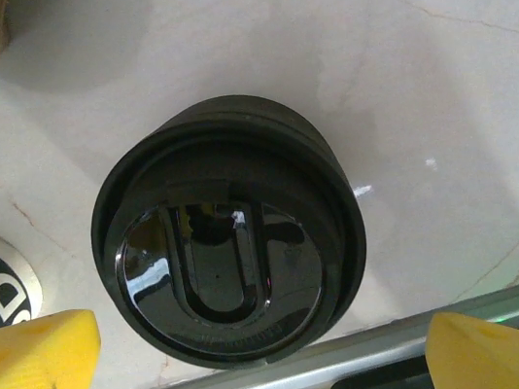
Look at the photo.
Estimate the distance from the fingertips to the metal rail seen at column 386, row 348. 122 mm
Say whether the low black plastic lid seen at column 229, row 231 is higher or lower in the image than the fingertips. Higher
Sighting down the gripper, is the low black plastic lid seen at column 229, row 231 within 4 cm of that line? Yes
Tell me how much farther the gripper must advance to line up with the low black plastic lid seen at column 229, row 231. 21 mm
